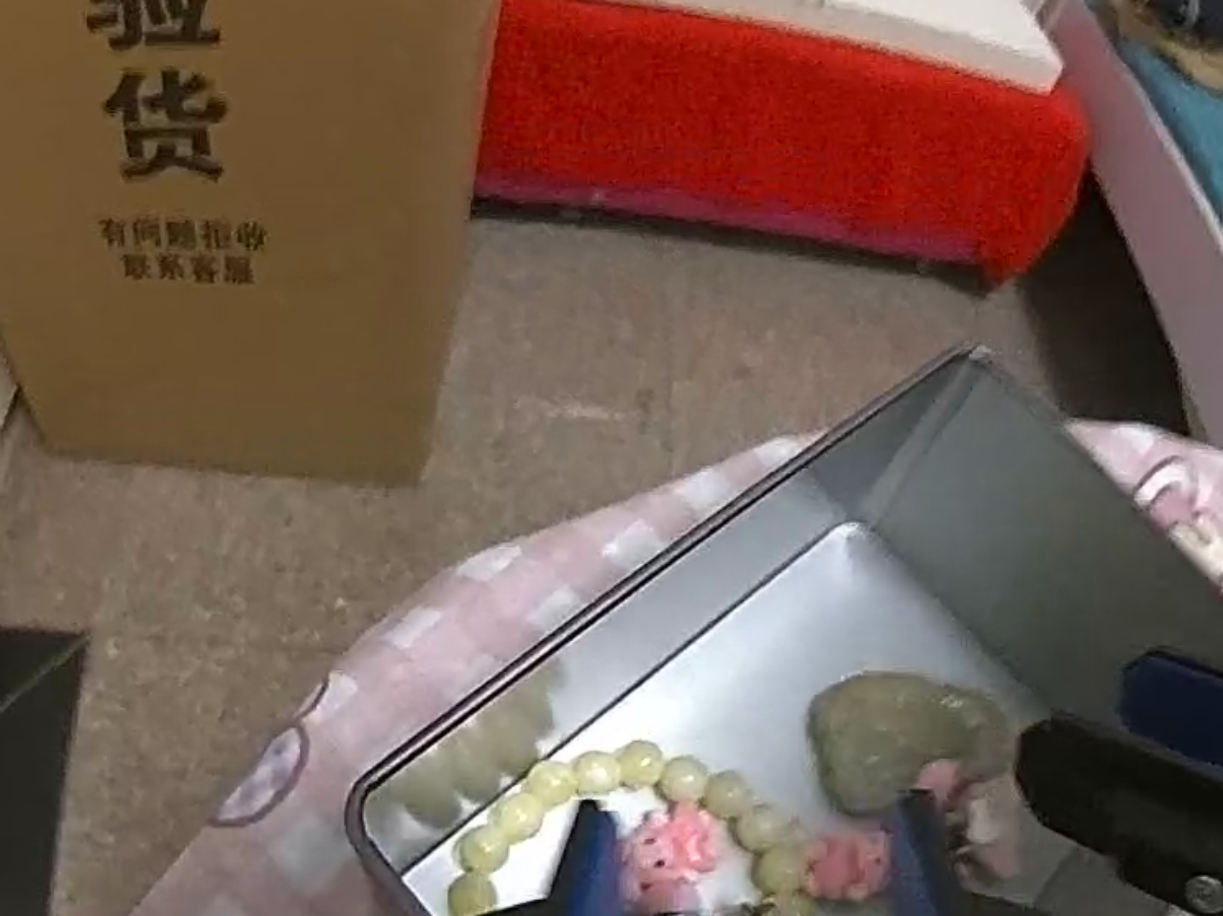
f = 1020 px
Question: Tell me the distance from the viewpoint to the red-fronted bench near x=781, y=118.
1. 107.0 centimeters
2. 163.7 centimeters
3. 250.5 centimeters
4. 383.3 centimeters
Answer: 1.

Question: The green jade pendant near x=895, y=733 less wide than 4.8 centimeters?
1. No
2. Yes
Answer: 2.

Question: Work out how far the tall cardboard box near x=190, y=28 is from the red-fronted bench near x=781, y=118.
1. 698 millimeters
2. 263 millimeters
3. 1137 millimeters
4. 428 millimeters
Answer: 1.

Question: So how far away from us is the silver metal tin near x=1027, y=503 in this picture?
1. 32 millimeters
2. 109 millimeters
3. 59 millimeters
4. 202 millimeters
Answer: 4.

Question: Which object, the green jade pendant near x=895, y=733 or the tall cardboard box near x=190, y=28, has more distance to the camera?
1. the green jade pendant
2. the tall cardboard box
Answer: 2.

